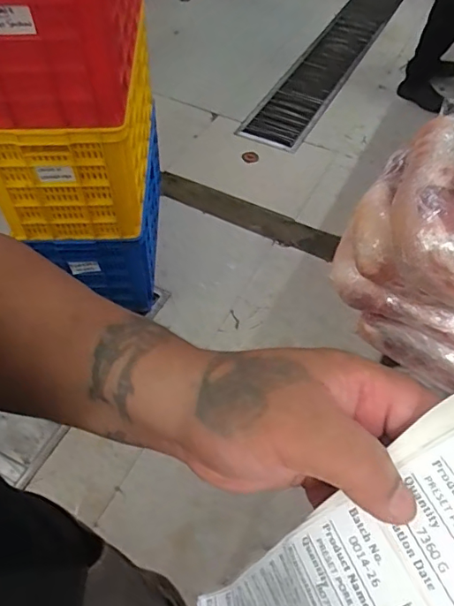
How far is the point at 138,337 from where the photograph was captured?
0.265 metres

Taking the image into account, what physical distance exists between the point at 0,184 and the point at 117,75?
15.68 inches

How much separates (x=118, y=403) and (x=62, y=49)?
82.3cm

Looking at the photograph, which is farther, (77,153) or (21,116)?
(77,153)

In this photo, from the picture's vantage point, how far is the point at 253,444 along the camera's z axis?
8.34 inches

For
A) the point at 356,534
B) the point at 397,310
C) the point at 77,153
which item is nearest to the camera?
the point at 356,534

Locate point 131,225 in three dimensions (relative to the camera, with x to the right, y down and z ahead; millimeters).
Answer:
(-251, -205, 1283)

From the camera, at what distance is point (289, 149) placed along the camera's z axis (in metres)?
2.198

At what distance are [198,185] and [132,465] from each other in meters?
1.119

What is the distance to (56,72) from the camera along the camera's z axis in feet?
2.916

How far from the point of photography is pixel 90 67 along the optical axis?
2.969 ft

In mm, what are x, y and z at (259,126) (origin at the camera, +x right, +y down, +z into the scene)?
(145, -812, 2228)

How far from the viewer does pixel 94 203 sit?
1.198m

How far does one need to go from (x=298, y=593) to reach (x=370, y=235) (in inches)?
11.08

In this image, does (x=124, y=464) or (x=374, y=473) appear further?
(x=124, y=464)

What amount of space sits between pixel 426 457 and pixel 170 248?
5.460 ft

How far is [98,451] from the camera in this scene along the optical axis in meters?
1.384

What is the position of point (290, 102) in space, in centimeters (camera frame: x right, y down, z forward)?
(30.7, -98.4, 237.5)

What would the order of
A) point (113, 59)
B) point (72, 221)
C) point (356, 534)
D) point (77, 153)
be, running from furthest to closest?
point (72, 221) → point (77, 153) → point (113, 59) → point (356, 534)

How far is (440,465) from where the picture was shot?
218 millimetres

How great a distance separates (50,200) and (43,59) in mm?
380

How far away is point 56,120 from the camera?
3.187ft

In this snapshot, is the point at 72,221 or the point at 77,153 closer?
the point at 77,153
